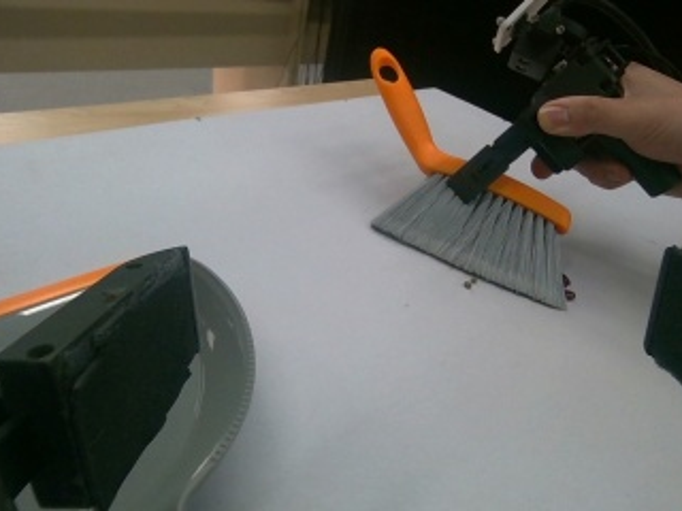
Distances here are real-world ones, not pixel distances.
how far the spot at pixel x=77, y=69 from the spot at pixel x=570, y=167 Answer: About 150.5 centimetres.
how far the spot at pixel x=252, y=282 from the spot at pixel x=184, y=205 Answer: About 9.2 centimetres.
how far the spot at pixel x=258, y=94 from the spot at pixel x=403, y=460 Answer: About 49.6 centimetres.
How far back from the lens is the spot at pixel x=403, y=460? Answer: About 19.5 centimetres.
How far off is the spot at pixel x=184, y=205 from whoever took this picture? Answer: About 32.5 centimetres.
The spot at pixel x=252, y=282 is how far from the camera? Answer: About 27.2 centimetres.
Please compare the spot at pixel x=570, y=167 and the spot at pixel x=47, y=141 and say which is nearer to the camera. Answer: The spot at pixel x=570, y=167.
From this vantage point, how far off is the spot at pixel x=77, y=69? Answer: About 139.3 centimetres.
